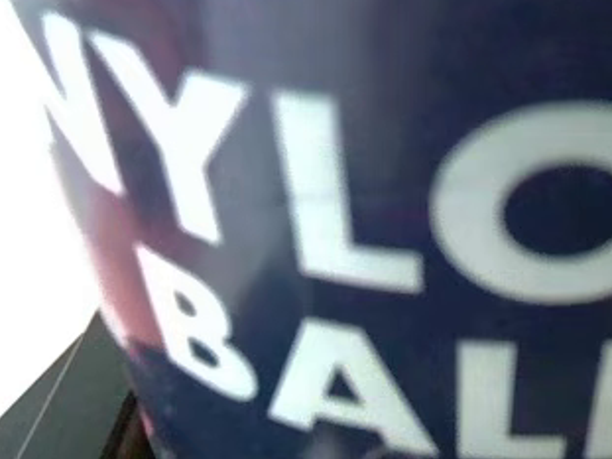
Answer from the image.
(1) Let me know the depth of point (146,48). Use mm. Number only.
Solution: 43
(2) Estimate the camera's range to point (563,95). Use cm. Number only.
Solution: 3.6
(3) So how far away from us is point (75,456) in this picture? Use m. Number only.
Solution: 0.064
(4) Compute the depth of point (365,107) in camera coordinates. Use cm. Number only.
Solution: 3.9
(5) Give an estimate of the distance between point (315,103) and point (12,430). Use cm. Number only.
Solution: 4.3
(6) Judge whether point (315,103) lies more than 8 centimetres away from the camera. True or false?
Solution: False
